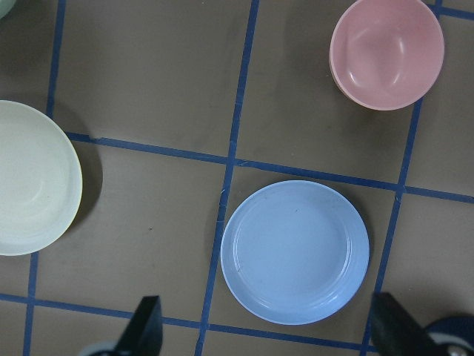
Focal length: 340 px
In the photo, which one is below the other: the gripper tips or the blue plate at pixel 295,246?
The gripper tips appear below the blue plate at pixel 295,246 in the photo.
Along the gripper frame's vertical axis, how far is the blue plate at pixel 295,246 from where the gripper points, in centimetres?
In gripper coordinates, the vertical correction needed to align with the blue plate at pixel 295,246 is 7 centimetres down.
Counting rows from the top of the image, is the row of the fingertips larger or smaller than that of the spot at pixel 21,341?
The row number is smaller for the fingertips.
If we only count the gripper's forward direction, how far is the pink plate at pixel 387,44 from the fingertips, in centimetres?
About 30 centimetres.
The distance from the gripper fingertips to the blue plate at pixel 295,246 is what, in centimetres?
Approximately 33 centimetres.
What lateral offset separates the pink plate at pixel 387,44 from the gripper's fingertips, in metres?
Roughly 0.18 metres to the right for the pink plate at pixel 387,44.
